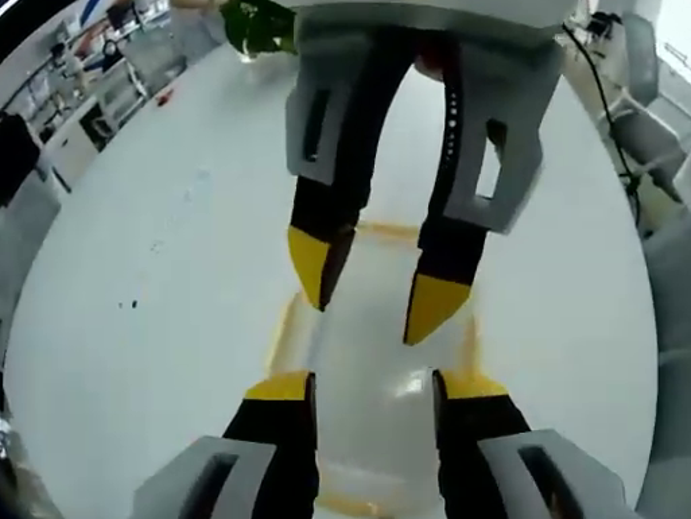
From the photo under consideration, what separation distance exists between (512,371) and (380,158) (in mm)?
268

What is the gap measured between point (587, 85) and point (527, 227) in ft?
10.407

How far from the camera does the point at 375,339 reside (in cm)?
22.4

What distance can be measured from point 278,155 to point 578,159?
419 millimetres

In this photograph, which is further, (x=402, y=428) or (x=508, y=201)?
(x=402, y=428)

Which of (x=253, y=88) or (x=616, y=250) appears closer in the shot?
(x=616, y=250)

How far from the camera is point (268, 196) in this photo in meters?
0.324

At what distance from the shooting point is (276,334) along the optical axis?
0.239m

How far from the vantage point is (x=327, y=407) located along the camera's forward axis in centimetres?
20.2

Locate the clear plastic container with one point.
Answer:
(369, 374)

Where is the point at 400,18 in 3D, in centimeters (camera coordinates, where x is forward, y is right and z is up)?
(5.7, 1.3, 6.7)

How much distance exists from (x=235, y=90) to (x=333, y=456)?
25.97 inches

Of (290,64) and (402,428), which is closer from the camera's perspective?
(402,428)

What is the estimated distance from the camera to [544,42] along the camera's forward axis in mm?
45

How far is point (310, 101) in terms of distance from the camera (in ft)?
0.305

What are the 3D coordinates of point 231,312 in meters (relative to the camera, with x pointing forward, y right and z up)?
(0.257, -0.111, -0.051)

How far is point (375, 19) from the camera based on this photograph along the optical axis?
62 mm

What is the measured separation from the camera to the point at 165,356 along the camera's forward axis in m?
0.244
